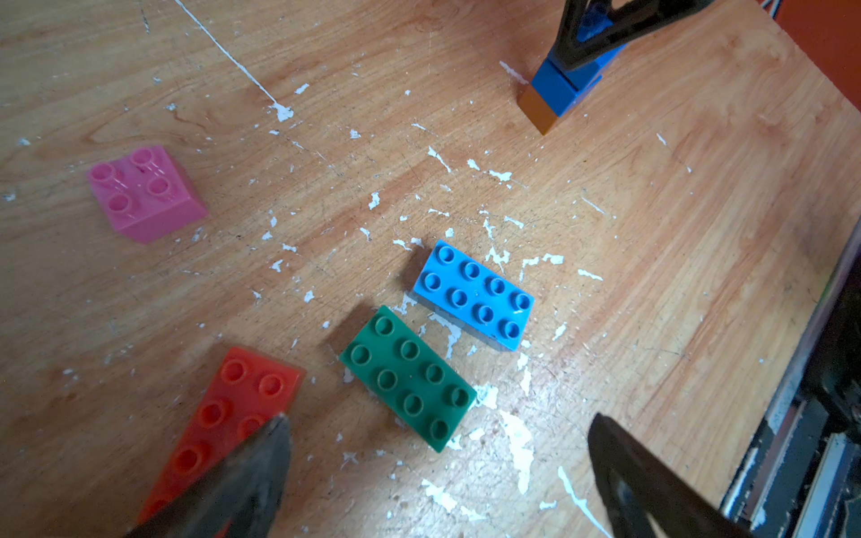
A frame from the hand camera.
**Across the image, toward the pink square, which way does the green brick at (387, 355) need to go? Left or right?**
left

**To steer the gripper away from the pink square, which vertical direction in the image is correct?**
down

**Is the pink square down or up from the green brick at (387, 355), going by the image?**
up

**Hey, if I nudge the gripper 16 cm forward, are the fingertips going to end up past the pink square?**
yep

**Moving forward 9 cm, would the gripper's fingertips go farther than the green brick at (387, 355)?**
yep

